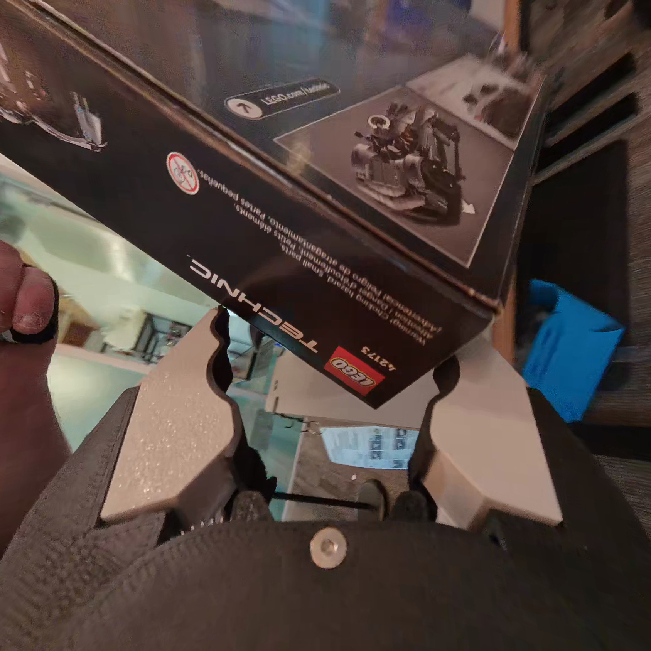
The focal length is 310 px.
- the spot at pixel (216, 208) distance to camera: 3 inches
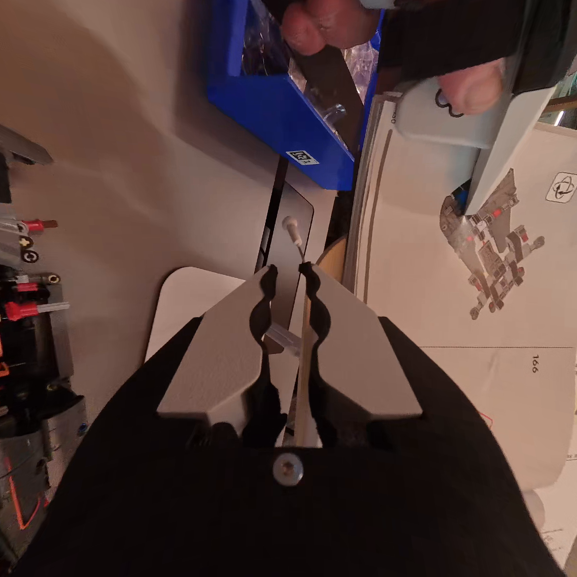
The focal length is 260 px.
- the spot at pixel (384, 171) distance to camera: 6 inches
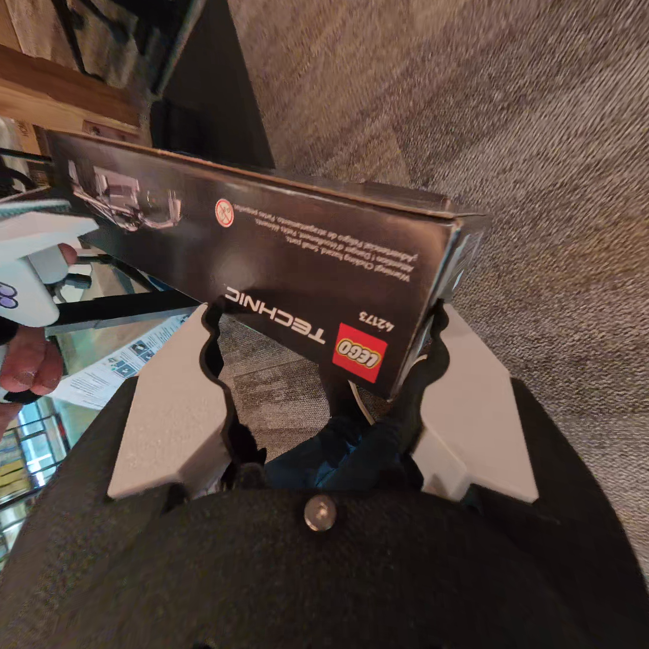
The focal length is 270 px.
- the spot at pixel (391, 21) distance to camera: 23 inches
